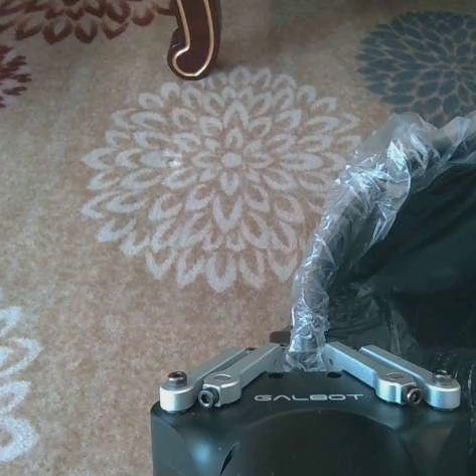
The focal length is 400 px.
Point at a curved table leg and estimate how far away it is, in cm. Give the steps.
Location: (195, 40)
Endpoints: (172, 36), (219, 42)
Size in the image = sqrt((219 - 172)^2 + (42 - 36)^2) = 47 px
Real size: about 8.1 cm
Depth = focal length * real size / size in the image = 400 * 8.1 / 47 = 68.9 cm
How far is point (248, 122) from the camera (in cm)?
66.0
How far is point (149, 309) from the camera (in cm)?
49.7
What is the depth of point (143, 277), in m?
0.518
